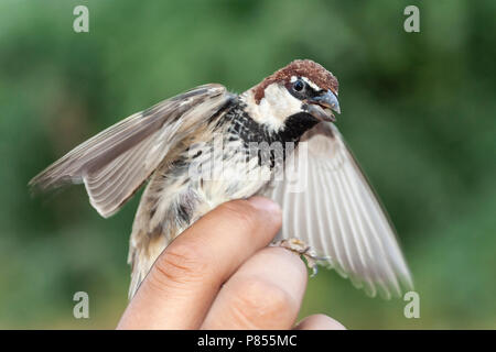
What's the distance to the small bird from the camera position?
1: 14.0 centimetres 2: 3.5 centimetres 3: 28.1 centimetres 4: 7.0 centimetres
3
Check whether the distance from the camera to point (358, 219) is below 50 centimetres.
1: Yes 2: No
1
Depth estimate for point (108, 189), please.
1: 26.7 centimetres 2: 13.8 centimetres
1
